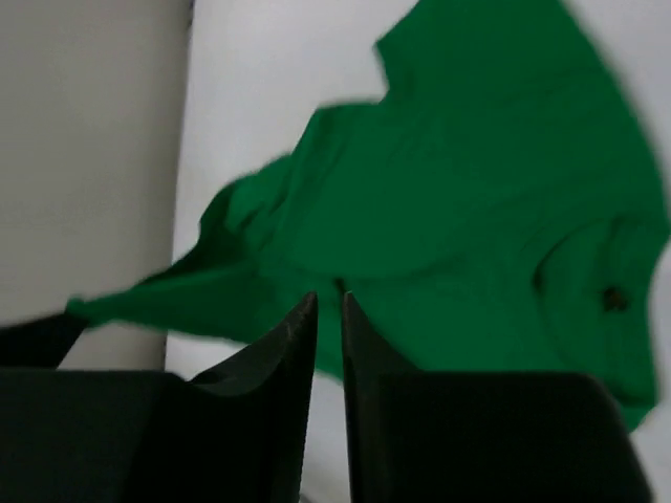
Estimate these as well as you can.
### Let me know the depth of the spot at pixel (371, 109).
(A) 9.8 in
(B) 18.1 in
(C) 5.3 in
(B)

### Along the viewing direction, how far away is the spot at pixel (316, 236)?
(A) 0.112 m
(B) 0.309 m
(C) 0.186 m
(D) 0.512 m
(D)

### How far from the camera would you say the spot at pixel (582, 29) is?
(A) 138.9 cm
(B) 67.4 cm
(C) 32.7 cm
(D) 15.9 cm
(C)

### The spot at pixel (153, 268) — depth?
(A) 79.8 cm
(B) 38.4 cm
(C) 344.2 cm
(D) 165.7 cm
(A)

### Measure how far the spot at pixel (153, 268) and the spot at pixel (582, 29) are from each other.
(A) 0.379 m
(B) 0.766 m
(B)

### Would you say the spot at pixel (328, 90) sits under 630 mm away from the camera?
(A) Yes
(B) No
(A)

